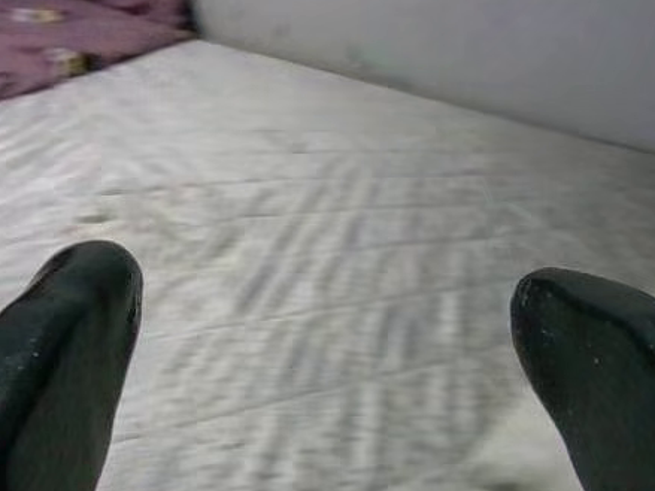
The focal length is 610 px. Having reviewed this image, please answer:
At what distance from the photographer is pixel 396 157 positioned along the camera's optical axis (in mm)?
1058

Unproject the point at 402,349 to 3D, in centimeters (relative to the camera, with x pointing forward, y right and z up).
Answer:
(59.1, 7.1, -10.1)

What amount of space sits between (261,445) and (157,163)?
1.672ft

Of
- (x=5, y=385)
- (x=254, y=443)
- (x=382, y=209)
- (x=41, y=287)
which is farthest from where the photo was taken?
(x=382, y=209)

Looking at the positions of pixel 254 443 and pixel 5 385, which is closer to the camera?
pixel 5 385

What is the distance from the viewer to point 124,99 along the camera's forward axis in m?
1.038

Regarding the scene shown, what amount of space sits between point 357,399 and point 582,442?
17.54 inches

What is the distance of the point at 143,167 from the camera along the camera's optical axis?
0.818 m

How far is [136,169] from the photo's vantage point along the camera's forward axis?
0.809 metres

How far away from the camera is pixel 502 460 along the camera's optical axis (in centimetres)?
41.6

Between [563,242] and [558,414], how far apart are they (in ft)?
2.849

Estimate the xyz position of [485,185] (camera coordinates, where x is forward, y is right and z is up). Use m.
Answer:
(1.034, 0.264, 0.101)

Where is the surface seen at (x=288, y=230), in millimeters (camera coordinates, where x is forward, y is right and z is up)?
(750, -50, 19)

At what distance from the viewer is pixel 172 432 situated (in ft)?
1.450

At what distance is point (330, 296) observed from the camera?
645mm

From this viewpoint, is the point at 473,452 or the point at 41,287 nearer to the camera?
the point at 41,287

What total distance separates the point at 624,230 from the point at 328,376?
2.218ft

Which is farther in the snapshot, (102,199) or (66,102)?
(66,102)

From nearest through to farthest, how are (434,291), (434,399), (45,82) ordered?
(434,399)
(434,291)
(45,82)

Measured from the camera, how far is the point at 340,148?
3.424 ft

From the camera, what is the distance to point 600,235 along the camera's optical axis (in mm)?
954

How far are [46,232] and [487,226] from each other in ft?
1.948

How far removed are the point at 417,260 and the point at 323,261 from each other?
12.8 centimetres
